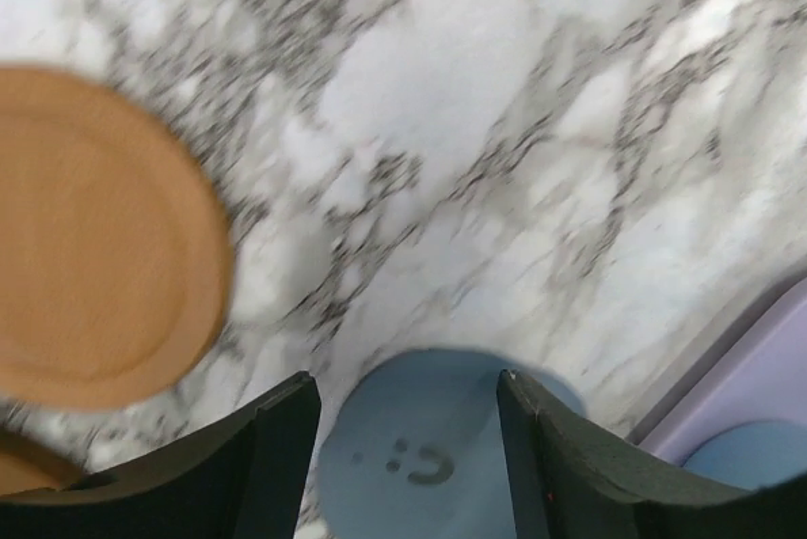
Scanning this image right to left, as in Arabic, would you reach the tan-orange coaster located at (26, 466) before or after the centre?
after
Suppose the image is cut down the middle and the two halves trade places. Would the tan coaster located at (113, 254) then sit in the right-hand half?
yes
